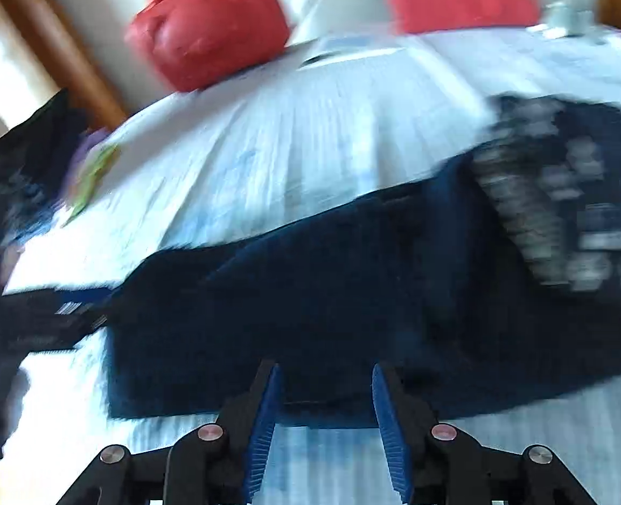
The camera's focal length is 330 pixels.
Depth order question: does the point at (526, 362) come after the point at (239, 432) going away from the camera?
[a] Yes [b] No
=> a
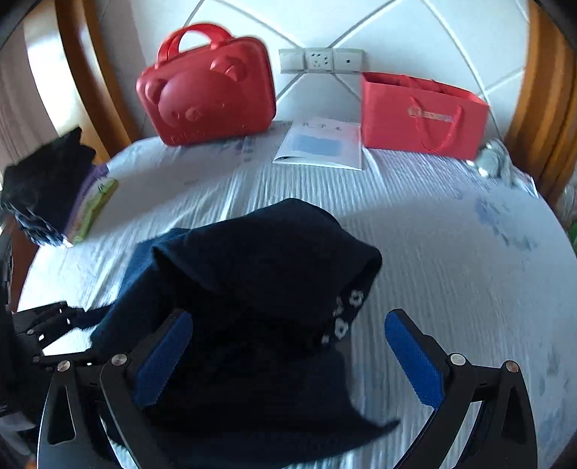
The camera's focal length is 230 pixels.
Depth order question: does the point at (221, 133) come after the point at (288, 248) going away from the camera?
[a] Yes [b] No
=> a
